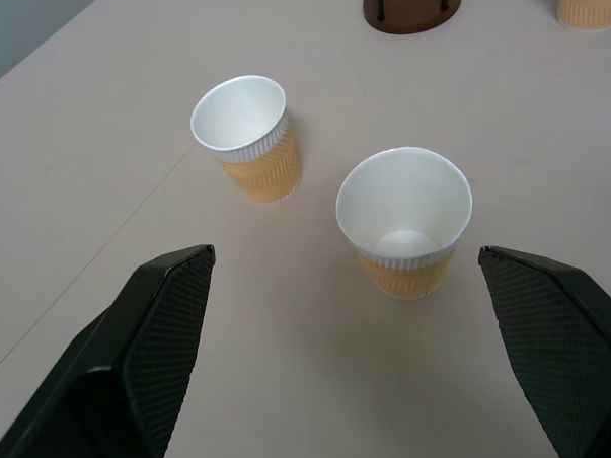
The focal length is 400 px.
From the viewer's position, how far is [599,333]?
0.06 metres

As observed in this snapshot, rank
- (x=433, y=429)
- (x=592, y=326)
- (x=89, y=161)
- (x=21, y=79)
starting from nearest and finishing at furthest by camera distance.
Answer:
(x=592, y=326) < (x=433, y=429) < (x=89, y=161) < (x=21, y=79)

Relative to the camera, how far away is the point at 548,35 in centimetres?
35.1

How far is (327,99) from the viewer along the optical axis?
0.38 meters

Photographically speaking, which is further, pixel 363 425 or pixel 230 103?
pixel 230 103

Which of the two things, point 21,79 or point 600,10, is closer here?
point 600,10

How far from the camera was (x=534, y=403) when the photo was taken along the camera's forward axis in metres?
0.08

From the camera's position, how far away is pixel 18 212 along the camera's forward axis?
414 millimetres

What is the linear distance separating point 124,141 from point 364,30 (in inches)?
10.98

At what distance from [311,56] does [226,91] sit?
14.5cm

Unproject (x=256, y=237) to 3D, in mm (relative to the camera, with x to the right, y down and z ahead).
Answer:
(-39, 7, 324)

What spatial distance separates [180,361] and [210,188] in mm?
289

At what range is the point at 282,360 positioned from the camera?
266mm

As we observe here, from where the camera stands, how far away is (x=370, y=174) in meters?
0.24

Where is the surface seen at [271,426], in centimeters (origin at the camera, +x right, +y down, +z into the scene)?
(-2.1, 12.3, 24.8)

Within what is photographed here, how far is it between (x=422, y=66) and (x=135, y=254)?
1.014 ft

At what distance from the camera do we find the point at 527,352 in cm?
8.3

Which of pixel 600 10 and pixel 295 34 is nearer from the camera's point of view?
pixel 600 10

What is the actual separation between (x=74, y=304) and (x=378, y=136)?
11.54 inches

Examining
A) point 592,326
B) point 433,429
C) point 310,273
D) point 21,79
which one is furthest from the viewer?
point 21,79

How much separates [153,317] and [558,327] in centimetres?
7.2

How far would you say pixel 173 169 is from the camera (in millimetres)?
379

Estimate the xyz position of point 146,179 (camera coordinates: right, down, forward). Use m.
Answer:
(-0.153, -0.047, 0.382)
